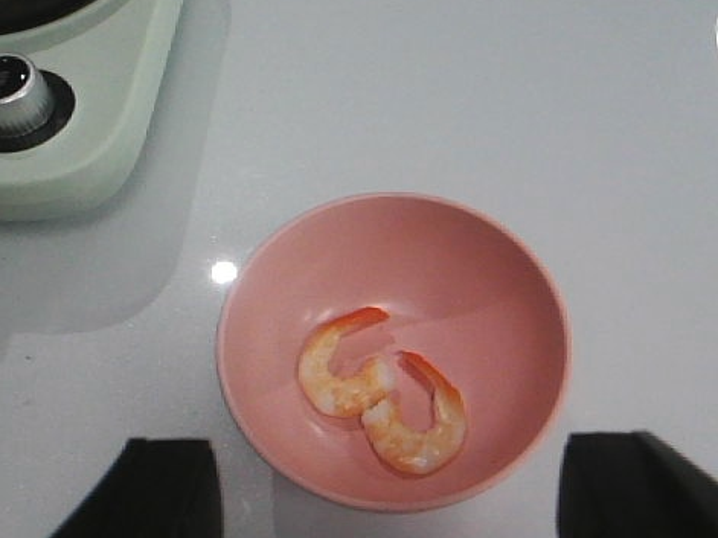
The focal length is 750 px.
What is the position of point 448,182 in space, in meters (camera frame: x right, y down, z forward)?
(0.048, -0.046, 0.401)

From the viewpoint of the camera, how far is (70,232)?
0.387 metres

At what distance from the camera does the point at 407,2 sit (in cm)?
47.5

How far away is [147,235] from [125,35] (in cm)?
9.7

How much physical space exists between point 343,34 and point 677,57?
198 mm

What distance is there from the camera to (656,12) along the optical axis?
466mm

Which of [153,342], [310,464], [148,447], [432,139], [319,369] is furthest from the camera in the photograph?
[432,139]

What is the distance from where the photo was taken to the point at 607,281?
14.39 inches

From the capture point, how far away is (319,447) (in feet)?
1.023

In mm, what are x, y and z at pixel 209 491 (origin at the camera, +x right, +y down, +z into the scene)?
(-21, 31, 105)

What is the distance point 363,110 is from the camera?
1.406 ft

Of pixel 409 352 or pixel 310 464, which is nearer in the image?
pixel 310 464

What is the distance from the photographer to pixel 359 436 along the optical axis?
1.040 ft

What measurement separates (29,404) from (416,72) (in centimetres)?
27.3

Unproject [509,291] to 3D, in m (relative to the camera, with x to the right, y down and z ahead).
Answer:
(0.064, 0.010, 0.315)

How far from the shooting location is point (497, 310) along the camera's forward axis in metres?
0.322

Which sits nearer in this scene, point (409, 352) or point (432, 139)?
point (409, 352)

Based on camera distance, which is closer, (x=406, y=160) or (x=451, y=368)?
(x=451, y=368)

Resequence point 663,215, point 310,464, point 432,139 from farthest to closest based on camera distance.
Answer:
point 432,139 → point 663,215 → point 310,464

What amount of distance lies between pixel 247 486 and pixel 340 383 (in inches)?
2.30

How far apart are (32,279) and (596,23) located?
13.90 inches

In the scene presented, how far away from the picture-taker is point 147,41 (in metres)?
0.372

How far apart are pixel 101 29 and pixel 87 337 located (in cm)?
15.1
